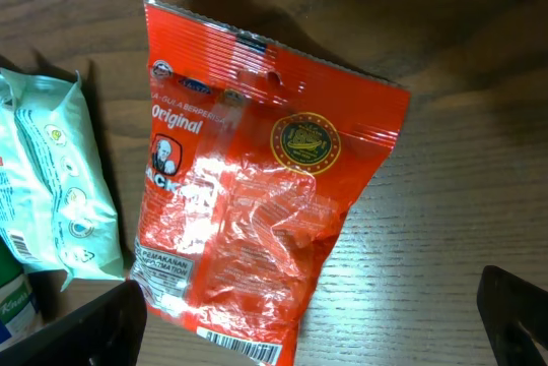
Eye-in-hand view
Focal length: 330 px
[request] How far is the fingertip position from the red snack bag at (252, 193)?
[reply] 5.8 centimetres
